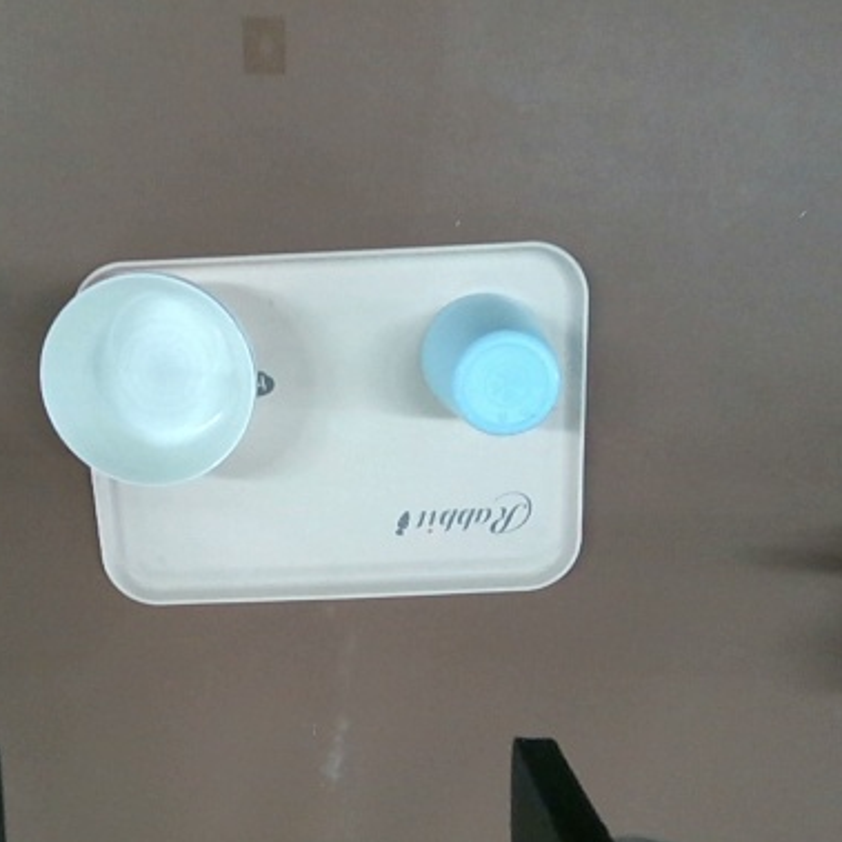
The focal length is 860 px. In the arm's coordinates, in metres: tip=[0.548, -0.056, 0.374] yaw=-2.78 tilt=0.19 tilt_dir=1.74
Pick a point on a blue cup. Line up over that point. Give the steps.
Blue cup: at (489, 361)
Going straight down, the gripper lands at: (320, 362)
Gap right in the image ≈ 0.086 m
Gap up in the image ≈ 0.021 m
Image right, in the arm's axes = (cos(yaw), sin(yaw)) = (cos(-2.78), sin(-2.78)) = (-0.935, -0.354)
Image up, in the arm's axes = (-sin(yaw), cos(yaw)) = (0.354, -0.935)
Move = gap right × image right + gap up × image up = 0.086 × (-0.935, -0.354) + 0.021 × (0.354, -0.935) = (-0.073, -0.050) m
New position = tip + move = (0.548, -0.056) + (-0.073, -0.050) = (0.475, -0.106) m
Distance to move = √((-0.073)² + (-0.050)²) = 0.088 m
Lined up already (within 0.02 m)? 0.088 ≥ 0.02, so no
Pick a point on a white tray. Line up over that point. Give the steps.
White tray: at (356, 489)
Going straight down, the gripper lands at: (320, 362)
Gap right in the image ≈ 0.021 m
Gap up in the image ≈ -0.082 m
Image right, in the arm's axes = (cos(yaw), sin(yaw)) = (cos(-2.78), sin(-2.78)) = (-0.935, -0.354)
Image up, in the arm's axes = (-sin(yaw), cos(yaw)) = (0.354, -0.935)
Move = gap right × image right + gap up × image up = 0.021 × (-0.935, -0.354) + (-0.082) × (0.354, -0.935) = (-0.049, 0.069) m
New position = tip + move = (0.548, -0.056) + (-0.049, 0.069) = (0.499, 0.013) m
Distance to move = √((-0.049)² + 0.069²) = 0.085 m
Lined up already (within 0.02 m)? 0.085 ≥ 0.02, so no
